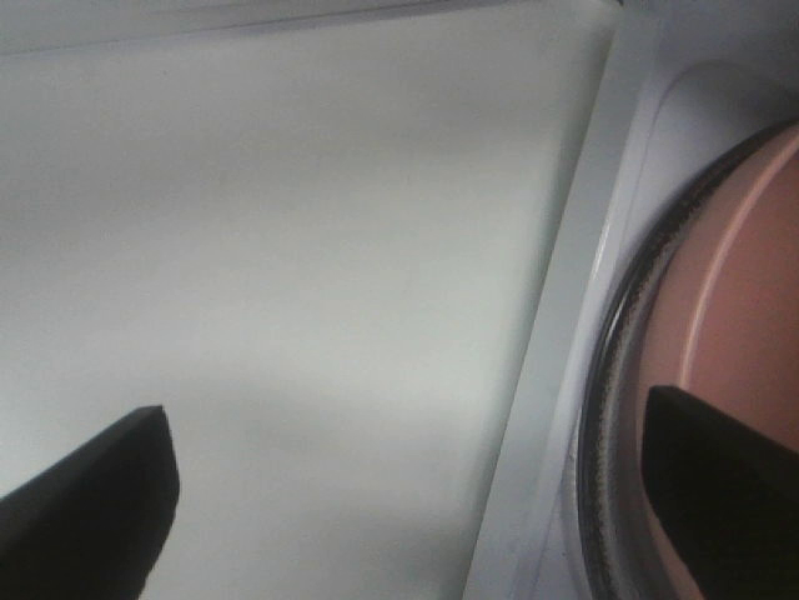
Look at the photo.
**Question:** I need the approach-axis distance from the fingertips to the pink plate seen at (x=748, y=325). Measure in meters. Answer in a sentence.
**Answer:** Only counting the approach direction, the pink plate seen at (x=748, y=325) is forward of the fingertip plane by 0.092 m.

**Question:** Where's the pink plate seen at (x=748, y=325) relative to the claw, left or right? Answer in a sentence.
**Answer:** The side of the gripper that the pink plate seen at (x=748, y=325) is on is the right.

